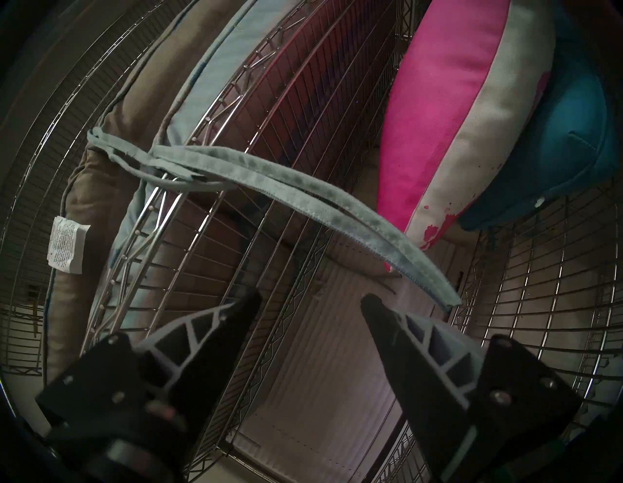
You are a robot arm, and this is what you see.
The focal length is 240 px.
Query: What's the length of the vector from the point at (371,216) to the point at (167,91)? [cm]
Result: 30.4 centimetres
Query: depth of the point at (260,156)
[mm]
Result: 251 millimetres
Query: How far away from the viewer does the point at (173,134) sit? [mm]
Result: 209 millimetres
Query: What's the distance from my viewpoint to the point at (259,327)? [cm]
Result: 44.7 centimetres
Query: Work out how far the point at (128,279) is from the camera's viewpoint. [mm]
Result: 156 millimetres
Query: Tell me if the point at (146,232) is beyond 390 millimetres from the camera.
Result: no
